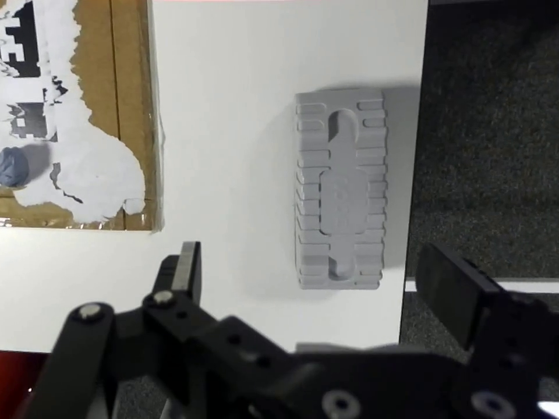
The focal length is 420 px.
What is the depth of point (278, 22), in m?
0.301
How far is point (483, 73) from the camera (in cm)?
105.4
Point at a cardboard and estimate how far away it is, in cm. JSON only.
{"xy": [112, 54], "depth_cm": 31.3}
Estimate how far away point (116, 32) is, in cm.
30.9
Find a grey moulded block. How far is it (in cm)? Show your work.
Position in the image: (342, 131)
Endpoints: (341, 89), (341, 288)
Size in pixels = 288 - 89 = 199 px
Actual size ≈ 13.3 cm
Depth = focal length × actual size / size in pixels = 420 × 13.3 / 199 = 28.1 cm
